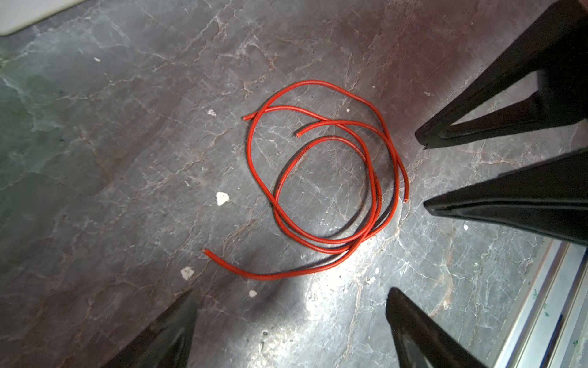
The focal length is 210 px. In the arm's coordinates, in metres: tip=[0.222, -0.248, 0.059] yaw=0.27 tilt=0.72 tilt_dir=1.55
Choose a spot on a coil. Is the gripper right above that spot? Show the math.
Coil: at (377, 197)
Spot straight below the gripper: (274, 277)
Offset right in the picture ≈ 0.086 m
Offset up in the picture ≈ 0.055 m
Picture right, in the arm's axes = (cos(yaw), sin(yaw)) = (cos(0.27), sin(0.27)) = (0.964, 0.267)
Picture up, in the arm's axes = (-sin(yaw), cos(yaw)) = (-0.267, 0.964)
Move = offset right · picture right + offset up · picture up = 0.086 · (0.964, 0.267) + 0.055 · (-0.267, 0.964) = (0.068, 0.076) m
Target = tip + move = (0.222, -0.248) + (0.068, 0.076) = (0.290, -0.172) m
Length of the move = √(0.068² + 0.076²) = 0.102 m
Lined up (within 0.02 m)? 0.102 ≥ 0.02, so no
